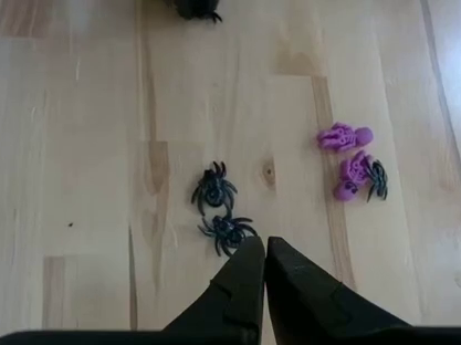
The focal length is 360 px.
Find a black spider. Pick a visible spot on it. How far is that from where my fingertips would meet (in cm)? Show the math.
Where the fingertips would meet: at (273, 258), depth ≈ 10.9 cm
Black spider: at (213, 191), depth ≈ 21.0 cm
Ahead = object depth - fingertip depth = 21.0 - 10.9 = 10.1 cm
Right of the fingertips ≈ -2.5 cm
Down from the fingertips ≈ -2.2 cm
Total distance = √(ahead² + right² + down²) = √(10.1² + (-2.5)² + (-2.2)²) = 10.6 cm
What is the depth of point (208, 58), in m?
0.23
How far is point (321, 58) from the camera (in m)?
0.25
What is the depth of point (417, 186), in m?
0.24
